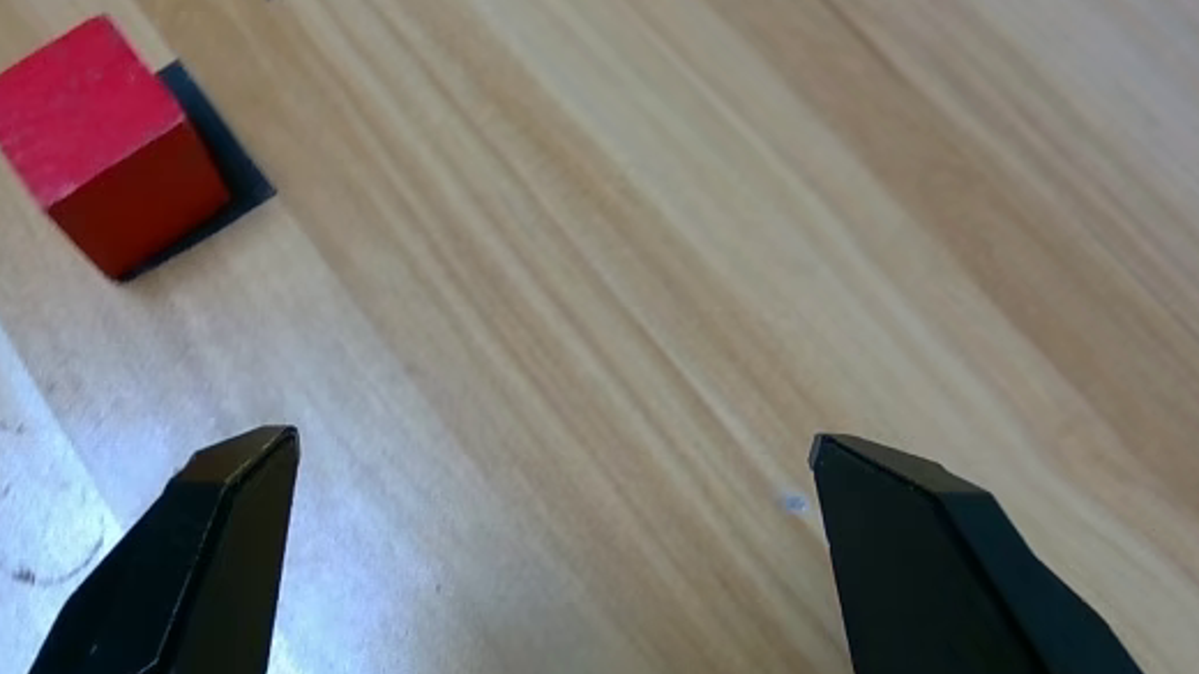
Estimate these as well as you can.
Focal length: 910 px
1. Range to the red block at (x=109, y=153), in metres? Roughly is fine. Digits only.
0.21
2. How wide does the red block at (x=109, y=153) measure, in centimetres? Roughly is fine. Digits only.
4
